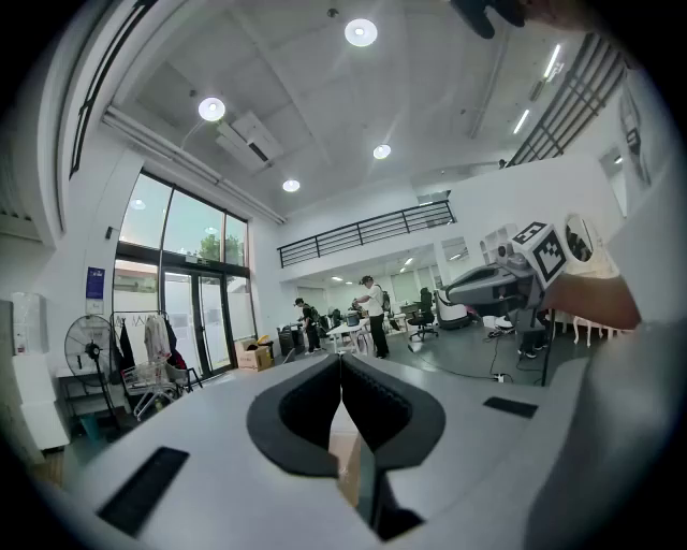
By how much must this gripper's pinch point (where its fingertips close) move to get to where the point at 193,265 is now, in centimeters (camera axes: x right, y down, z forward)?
(-323.2, -27.5, 279.2)

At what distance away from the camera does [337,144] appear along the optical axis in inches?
151.91

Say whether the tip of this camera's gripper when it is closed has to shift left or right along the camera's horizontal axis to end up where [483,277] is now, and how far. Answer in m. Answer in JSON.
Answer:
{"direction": "right", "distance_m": 0.240}

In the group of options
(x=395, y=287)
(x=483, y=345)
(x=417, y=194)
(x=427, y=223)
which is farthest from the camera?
(x=395, y=287)

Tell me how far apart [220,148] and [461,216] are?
6935 millimetres

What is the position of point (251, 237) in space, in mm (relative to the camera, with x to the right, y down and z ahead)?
(-2748, -1199, 4708)

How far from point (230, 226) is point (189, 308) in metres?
2.71

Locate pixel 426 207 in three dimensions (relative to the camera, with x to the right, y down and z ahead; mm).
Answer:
(2882, -2231, 4714)

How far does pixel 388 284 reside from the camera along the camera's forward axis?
762.8cm

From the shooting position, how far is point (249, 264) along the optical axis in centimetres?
465.6

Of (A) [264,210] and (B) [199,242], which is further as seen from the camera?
(A) [264,210]

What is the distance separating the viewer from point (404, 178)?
5005mm

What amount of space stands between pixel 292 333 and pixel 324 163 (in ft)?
16.95

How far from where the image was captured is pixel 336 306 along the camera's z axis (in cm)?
764.5

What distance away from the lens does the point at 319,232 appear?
18.020ft

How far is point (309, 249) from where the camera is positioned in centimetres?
552.3

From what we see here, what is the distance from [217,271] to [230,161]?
3165 millimetres

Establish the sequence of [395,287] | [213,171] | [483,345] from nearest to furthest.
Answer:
1. [483,345]
2. [213,171]
3. [395,287]

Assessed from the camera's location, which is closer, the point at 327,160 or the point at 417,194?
the point at 327,160

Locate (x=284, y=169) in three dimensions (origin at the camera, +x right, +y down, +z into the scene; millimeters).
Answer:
(-1663, -3309, 4367)

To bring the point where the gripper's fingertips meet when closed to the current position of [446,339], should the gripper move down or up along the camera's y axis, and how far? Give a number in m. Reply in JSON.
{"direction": "down", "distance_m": 1.316}

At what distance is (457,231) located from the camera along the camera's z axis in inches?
165.86

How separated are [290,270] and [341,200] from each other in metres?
3.09

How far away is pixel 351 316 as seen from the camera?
3.05 metres

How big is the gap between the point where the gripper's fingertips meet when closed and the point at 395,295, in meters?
8.07

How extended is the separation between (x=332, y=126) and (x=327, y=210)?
2.71 metres

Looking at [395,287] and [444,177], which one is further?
[395,287]
